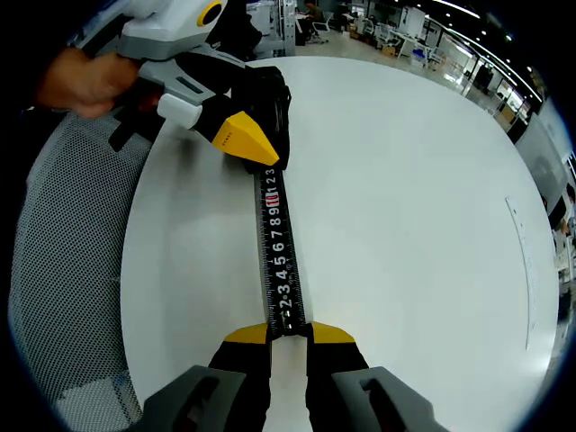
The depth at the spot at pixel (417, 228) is 6 in.
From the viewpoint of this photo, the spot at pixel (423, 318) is 5 in away.
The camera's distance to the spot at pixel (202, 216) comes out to 6 in.
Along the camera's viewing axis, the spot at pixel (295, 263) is 5 in out.
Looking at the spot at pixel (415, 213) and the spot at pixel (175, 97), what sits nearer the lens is the spot at pixel (175, 97).
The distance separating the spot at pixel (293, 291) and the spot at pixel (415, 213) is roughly 5 in.
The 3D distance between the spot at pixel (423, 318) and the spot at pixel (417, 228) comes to 3 in.
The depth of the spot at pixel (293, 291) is 4 in.
